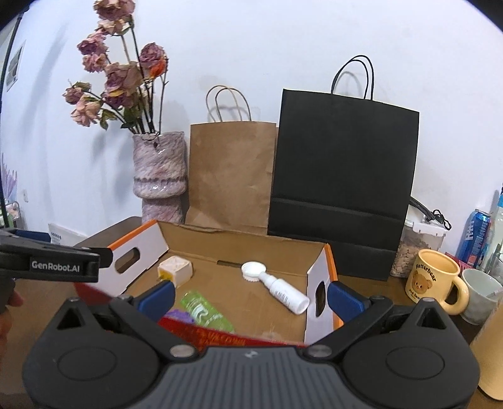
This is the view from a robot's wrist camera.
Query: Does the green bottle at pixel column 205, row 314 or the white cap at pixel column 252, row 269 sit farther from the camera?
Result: the white cap
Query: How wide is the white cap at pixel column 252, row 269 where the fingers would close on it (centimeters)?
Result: 4.1 centimeters
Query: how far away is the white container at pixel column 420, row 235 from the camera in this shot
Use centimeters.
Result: 37.4 centimeters
